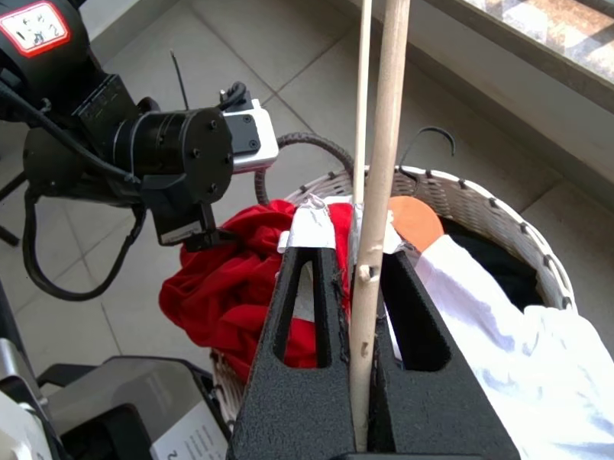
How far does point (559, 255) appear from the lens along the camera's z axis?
2.553ft

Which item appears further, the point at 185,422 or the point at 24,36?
the point at 185,422

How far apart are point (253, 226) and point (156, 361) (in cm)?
31.2

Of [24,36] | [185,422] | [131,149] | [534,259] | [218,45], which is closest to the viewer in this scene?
[24,36]

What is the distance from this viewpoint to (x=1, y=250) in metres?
1.327

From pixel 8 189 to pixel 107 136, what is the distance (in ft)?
3.516

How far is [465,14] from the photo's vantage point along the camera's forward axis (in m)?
0.704

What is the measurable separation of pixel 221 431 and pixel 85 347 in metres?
0.610

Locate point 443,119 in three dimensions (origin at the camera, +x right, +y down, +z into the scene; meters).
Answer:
(0.262, -0.213, 0.958)

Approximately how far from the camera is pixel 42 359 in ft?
3.612

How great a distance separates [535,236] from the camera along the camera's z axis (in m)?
0.446

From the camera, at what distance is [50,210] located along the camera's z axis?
4.330ft

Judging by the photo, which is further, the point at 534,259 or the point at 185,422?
the point at 185,422

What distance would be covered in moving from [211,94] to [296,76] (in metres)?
0.241

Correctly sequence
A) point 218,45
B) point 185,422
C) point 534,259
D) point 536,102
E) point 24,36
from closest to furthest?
point 24,36 < point 534,259 < point 185,422 < point 536,102 < point 218,45

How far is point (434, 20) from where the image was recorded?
80.6 cm

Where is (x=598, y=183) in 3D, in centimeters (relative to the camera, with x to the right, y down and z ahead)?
(43.5, -6.9, 74.2)

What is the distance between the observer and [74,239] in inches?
48.35

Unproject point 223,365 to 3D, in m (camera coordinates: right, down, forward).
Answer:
(-0.088, 0.142, 0.519)

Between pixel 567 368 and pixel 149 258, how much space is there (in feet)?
2.965

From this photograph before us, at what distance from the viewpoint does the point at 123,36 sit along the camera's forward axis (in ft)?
4.919

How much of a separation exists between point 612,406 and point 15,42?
0.442 metres

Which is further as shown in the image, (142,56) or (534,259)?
(142,56)
